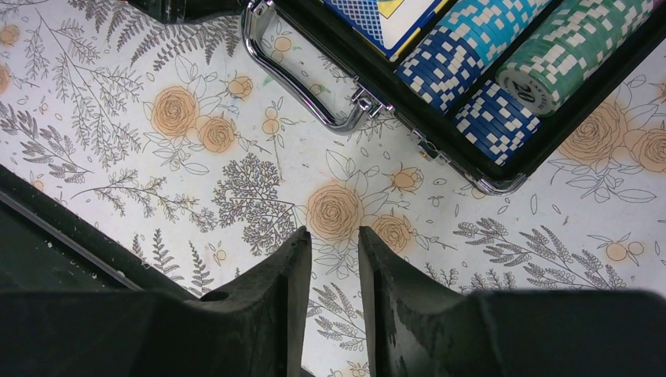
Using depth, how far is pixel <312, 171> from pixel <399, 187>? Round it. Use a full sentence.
The segment joining pixel <312, 171> and pixel <399, 187> has a length of 6 centimetres.
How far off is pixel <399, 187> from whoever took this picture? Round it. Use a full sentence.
The estimated depth of pixel <399, 187> from the camera is 23 centimetres.
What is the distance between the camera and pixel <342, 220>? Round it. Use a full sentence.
Relative to the camera, pixel <342, 220> sits at a depth of 24 centimetres.
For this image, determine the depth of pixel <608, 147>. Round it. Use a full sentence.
The estimated depth of pixel <608, 147> from the camera is 21 centimetres.
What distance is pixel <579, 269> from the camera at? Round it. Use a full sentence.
Pixel <579, 269> lies at roughly 21 centimetres from the camera.
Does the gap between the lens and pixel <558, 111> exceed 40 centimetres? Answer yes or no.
no
